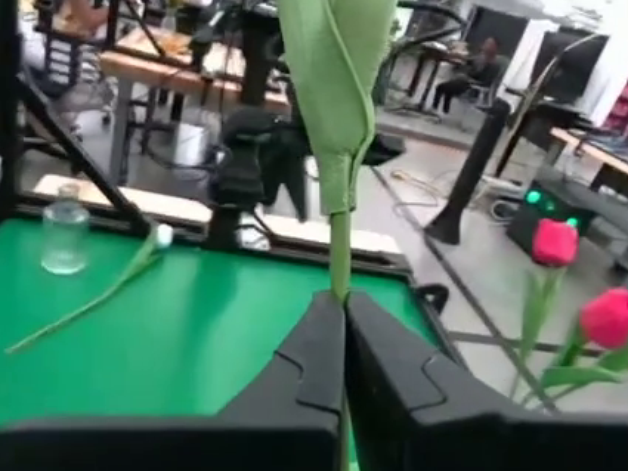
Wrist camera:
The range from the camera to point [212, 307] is 71 cm.
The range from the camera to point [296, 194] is 48 cm.
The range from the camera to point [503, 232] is 386 cm.
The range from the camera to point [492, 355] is 241 cm.
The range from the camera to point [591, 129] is 375 cm.
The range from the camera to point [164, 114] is 328 cm.
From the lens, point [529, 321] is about 51 cm away.
